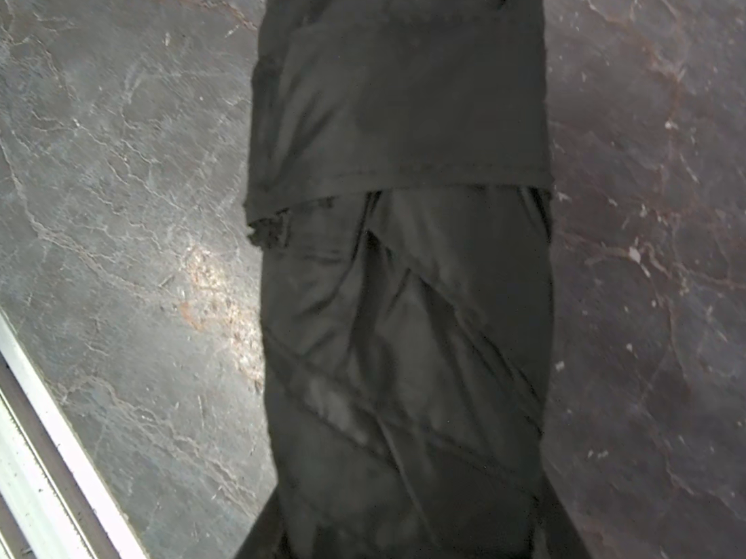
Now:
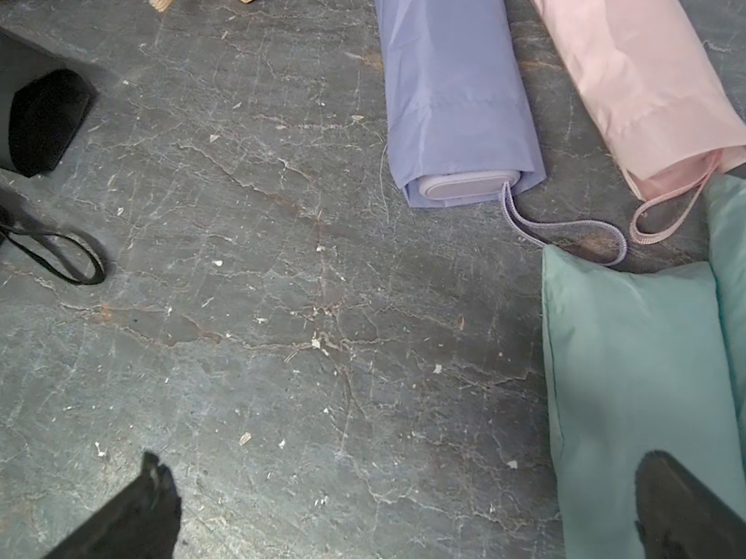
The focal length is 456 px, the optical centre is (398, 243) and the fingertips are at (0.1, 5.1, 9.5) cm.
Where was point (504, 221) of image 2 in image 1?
out of view
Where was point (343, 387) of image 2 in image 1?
[662, 325]
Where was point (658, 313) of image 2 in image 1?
out of view
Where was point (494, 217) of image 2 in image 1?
out of view
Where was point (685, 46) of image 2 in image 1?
out of view
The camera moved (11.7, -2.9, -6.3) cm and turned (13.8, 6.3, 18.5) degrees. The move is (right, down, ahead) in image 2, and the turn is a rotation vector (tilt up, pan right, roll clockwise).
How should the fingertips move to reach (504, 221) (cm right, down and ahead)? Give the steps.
Same point in image 1: out of view, so can't triangulate
Depth ≈ 25.4 cm
Right of the camera = (x - centre x) * depth / focal length = (504 - 398) * 25.4 / 456 = 5.9 cm
Down from the camera = (y - centre y) * depth / focal length = (221 - 243) * 25.4 / 456 = -1.2 cm
From the fingertips = (right, down, depth) - fingertips = (5.9, -1.2, 25.4) - (0.1, 5.1, 9.5) = (5.8, -6.3, 15.9) cm
Between the fingers? no
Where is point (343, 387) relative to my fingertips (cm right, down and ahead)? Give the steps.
Same point in image 1: (662, 325)
Lens distortion: small
With the camera's turn undone = (662, 325) rotated by (-13.8, -6.3, -18.5) degrees = (640, 353)
Parallax in x = 640 - 343 = 297 px
Pixels from centre = 640 - 398 = 242 px
Depth = (focal length * move right - pixels from centre * move ahead) / parallax = (456 * 11.7 - 242 * (-6.3)) / 297 = (5335.2 - (-1524.6)) / 297 = 6859.8 / 297 = 23.1 cm
Right of the camera ≈ -2.8 cm
Down from the camera ≈ 6.8 cm
From the fingertips = (right, down, depth) - fingertips = (-2.8, 6.8, 23.1) - (0.1, 5.1, 9.5) = (-2.9, 1.7, 13.6) cm
Between the fingers? no
